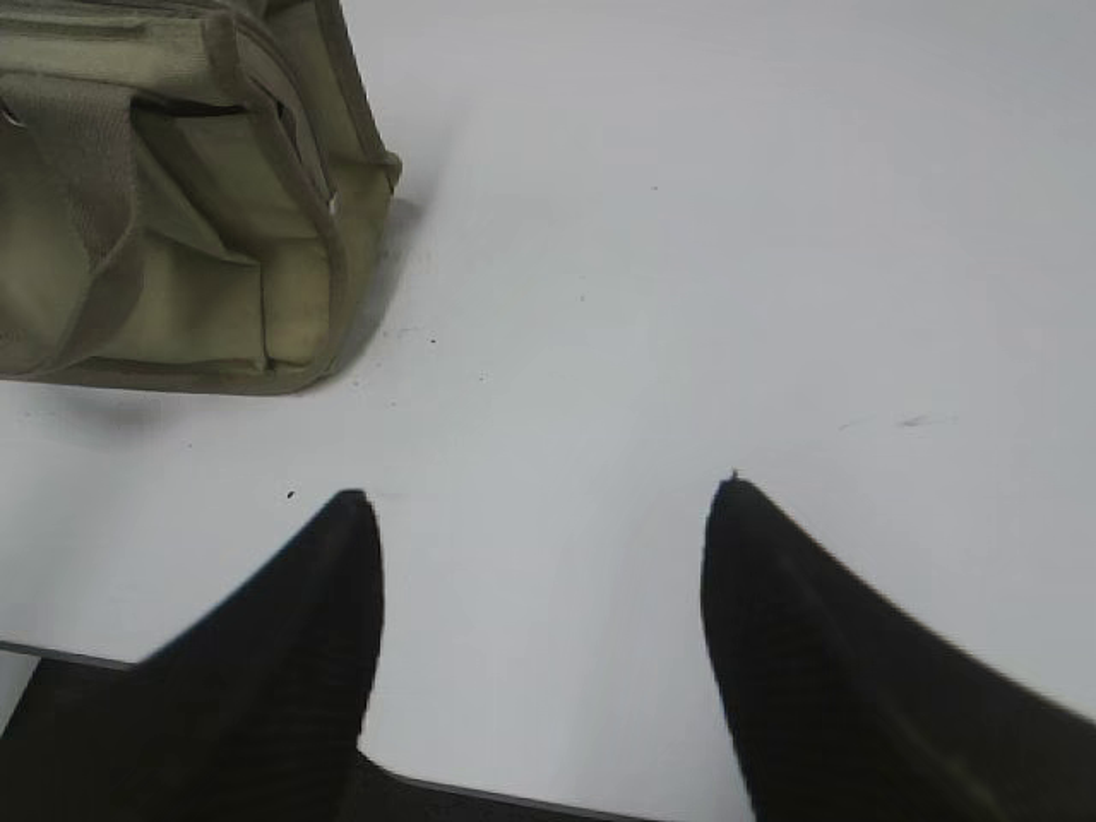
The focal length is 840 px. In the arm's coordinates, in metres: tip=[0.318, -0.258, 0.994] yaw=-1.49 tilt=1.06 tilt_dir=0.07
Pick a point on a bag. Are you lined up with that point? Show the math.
Bag: pixel (199, 175)
Going straight down, the gripper lands at: (527, 817)
Offset right in the picture ≈ -0.135 m
Offset up in the picture ≈ 0.227 m
Picture right, in the arm's axes = (cos(yaw), sin(yaw)) = (cos(-1.49), sin(-1.49)) = (0.081, -0.997)
Picture up, in the arm's axes = (-sin(yaw), cos(yaw)) = (0.997, 0.081)
Move = offset right × picture right + offset up × picture up = -0.135 × (0.081, -0.997) + 0.227 × (0.997, 0.081) = (0.215, 0.153) m
Goal = tip + move = (0.318, -0.258) + (0.215, 0.153) = (0.533, -0.105) m
Distance to move = √(0.215² + 0.153²) = 0.264 m
Lined up (within 0.02 m)? 0.264 ≥ 0.02, so no
